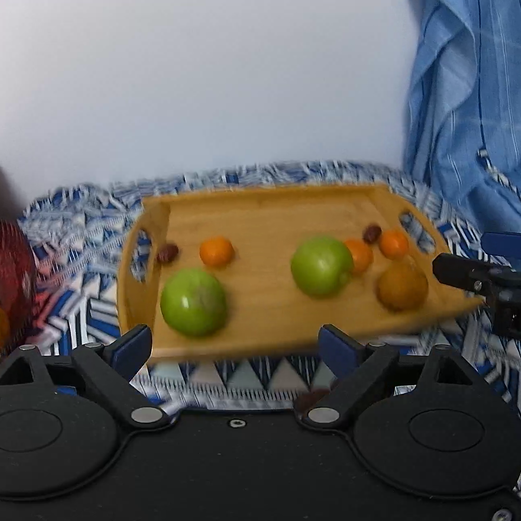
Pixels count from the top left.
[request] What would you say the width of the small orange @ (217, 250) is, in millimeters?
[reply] About 36 mm
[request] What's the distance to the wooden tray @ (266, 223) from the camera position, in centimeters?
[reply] About 38.2 cm
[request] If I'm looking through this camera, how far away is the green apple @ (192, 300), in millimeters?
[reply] About 226 mm
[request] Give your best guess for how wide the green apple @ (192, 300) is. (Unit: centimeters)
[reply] About 5.3 cm
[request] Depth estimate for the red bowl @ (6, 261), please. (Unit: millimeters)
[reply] About 298 mm
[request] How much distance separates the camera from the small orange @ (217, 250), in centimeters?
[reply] About 30.9 cm
